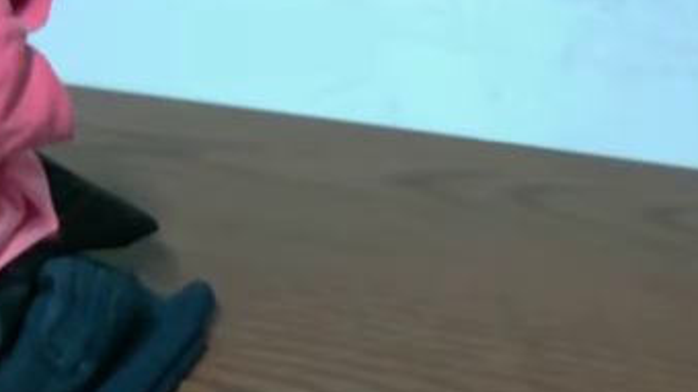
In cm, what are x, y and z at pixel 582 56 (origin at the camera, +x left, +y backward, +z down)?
(-20.2, -56.4, -12.1)

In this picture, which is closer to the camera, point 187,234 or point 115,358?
point 115,358

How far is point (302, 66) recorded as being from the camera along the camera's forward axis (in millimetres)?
621

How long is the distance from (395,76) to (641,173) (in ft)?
0.783

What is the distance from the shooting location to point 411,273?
0.424 m

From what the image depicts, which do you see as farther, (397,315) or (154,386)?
(397,315)

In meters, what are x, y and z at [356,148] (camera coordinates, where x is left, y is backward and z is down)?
(-0.008, -0.586, -0.040)

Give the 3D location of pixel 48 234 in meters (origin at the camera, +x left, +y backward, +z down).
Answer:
(0.130, -0.314, 0.018)

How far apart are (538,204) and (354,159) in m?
0.158

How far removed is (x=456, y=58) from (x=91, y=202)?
0.342 m

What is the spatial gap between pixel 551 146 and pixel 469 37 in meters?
0.126

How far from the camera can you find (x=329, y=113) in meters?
0.635

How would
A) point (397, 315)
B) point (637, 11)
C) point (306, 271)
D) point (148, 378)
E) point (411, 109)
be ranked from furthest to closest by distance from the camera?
point (411, 109) > point (637, 11) > point (306, 271) > point (397, 315) > point (148, 378)

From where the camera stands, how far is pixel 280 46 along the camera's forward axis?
61.7 centimetres

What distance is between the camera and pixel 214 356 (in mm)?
355

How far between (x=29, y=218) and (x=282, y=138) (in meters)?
0.298

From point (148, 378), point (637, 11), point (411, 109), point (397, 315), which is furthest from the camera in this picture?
point (411, 109)

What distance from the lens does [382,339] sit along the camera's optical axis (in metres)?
0.369

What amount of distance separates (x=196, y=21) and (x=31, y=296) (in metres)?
0.376

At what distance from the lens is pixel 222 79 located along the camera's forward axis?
64.2 centimetres

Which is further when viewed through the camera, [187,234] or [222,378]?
[187,234]

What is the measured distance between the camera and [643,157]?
23.32 inches

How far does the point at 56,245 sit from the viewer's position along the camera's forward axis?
1.062 feet
